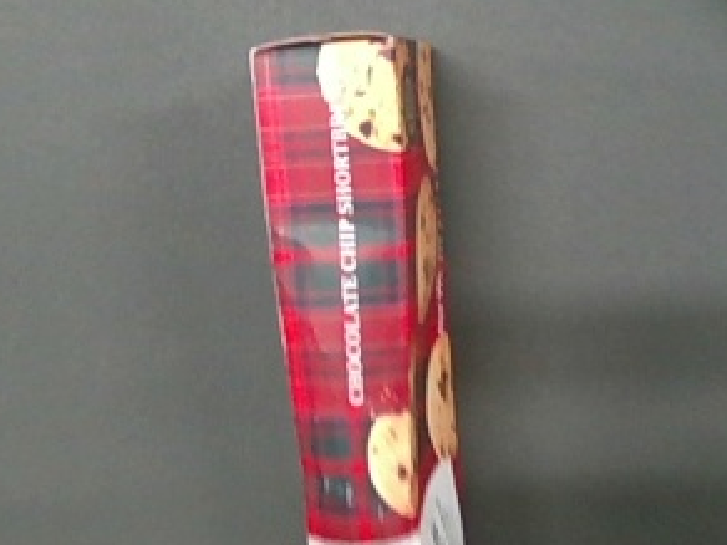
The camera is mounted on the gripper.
[request] Give the depth of the spot at pixel [277, 125] relative to the camera.
[reply] 264 millimetres
[request] Of the two, the spot at pixel [673, 349] and the spot at pixel [339, 185], which is closest to the camera?
[reply] the spot at pixel [339, 185]
[request] camera to the red cookie box located at [372, 434] distance pls
[reply] 277 millimetres
